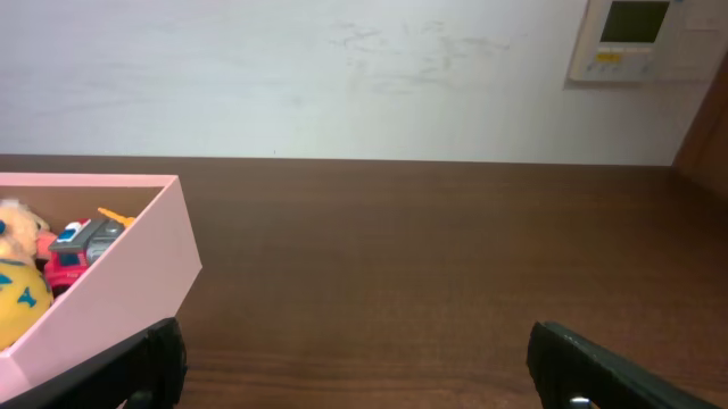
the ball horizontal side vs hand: left
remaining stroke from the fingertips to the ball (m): 0.114
